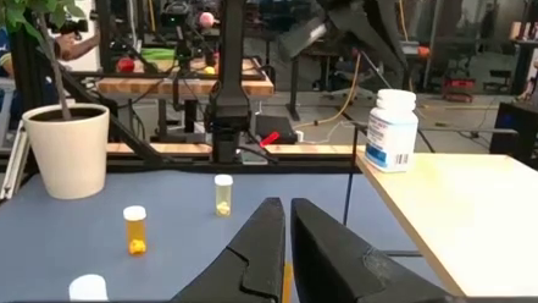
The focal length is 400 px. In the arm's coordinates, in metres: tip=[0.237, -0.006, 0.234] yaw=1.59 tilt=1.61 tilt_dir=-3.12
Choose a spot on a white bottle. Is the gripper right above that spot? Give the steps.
White bottle: at (394, 128)
Where the gripper would land: below the image
Error right in the image ≈ 0.133 m
Error up in the image ≈ 0.302 m
Image right, in the arm's axes = (cos(yaw), sin(yaw)) = (cos(1.59), sin(1.59)) = (-0.019, 1.000)
Image up, in the arm's axes = (-sin(yaw), cos(yaw)) = (-1.000, -0.019)
Move = error right × image right + error up × image up = 0.133 × (-0.019, 1.000) + 0.302 × (-1.000, -0.019) = (-0.305, 0.127) m
Goal = tip + move = (0.237, -0.006) + (-0.305, 0.127) = (-0.068, 0.121) m
Distance to move = √((-0.305)² + 0.127²) = 0.330 m
Lined up (within 0.02 m)? 0.330 ≥ 0.02, so no
